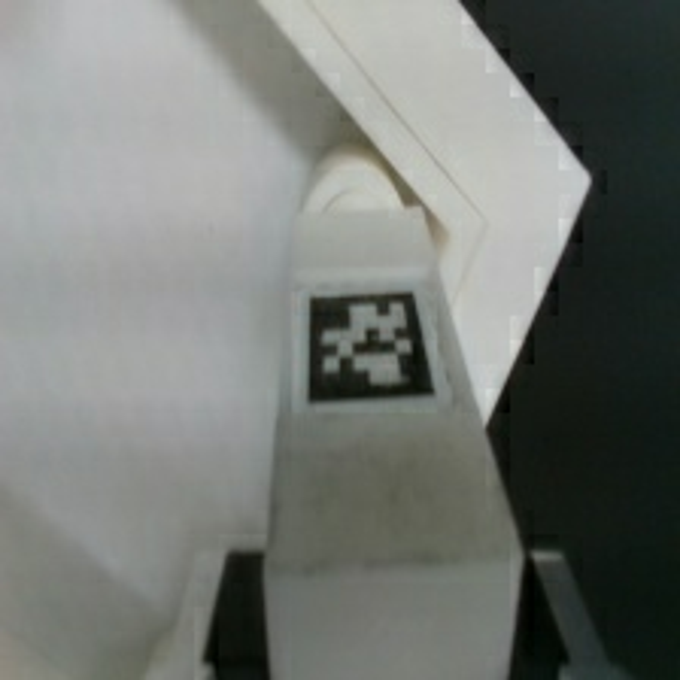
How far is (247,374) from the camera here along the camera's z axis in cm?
16.1

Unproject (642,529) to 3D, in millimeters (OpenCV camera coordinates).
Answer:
(112, 41, 181)

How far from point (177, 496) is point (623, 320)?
0.519 feet

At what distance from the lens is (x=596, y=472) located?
0.175 metres

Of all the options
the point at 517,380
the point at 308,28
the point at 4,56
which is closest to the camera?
the point at 308,28

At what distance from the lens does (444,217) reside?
0.128 metres

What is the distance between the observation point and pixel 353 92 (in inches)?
4.78

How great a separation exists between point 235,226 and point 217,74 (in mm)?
26

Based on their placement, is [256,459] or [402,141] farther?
[256,459]

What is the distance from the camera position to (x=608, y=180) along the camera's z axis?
0.157 m

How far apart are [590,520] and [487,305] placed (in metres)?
0.082

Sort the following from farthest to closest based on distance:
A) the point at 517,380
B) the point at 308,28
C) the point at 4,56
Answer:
1. the point at 517,380
2. the point at 4,56
3. the point at 308,28

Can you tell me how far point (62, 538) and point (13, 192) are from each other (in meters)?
0.068

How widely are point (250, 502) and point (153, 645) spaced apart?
5.0 centimetres

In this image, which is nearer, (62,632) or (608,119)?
(608,119)

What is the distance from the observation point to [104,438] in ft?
0.535

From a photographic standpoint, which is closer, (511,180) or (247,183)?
(511,180)

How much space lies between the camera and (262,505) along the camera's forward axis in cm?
16.9

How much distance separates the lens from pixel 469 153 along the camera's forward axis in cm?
12.5

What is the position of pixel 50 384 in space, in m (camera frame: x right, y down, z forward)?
(-0.097, 0.009, 0.159)

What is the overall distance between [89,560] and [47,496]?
19mm

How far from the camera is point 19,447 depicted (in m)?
0.162

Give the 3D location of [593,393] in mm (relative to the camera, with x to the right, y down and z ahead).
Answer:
(88, 12, 170)
